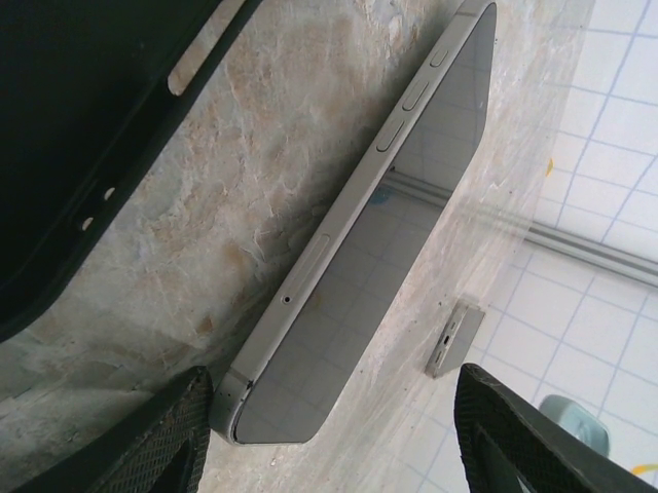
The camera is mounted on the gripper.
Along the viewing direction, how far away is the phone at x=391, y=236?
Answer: 127 millimeters, roughly.
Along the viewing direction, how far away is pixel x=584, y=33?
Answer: 355 millimeters, roughly.
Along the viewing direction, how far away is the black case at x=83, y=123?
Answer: 51 millimeters, roughly.
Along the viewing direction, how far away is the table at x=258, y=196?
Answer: 88 millimeters, roughly.
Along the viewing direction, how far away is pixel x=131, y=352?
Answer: 76 millimeters, roughly.
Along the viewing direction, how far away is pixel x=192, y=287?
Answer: 82 millimeters, roughly.
